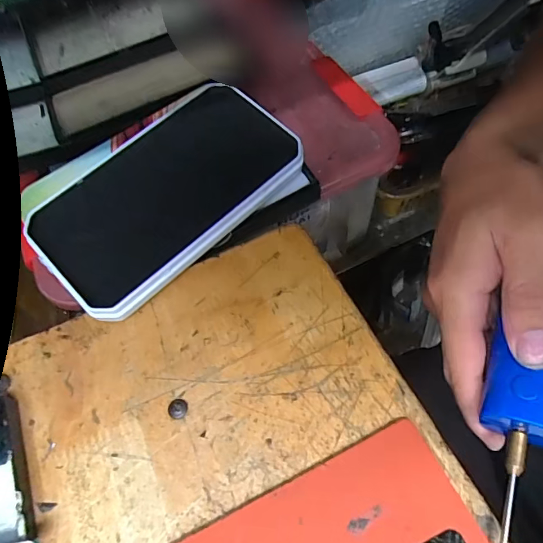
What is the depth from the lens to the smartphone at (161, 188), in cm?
28.4
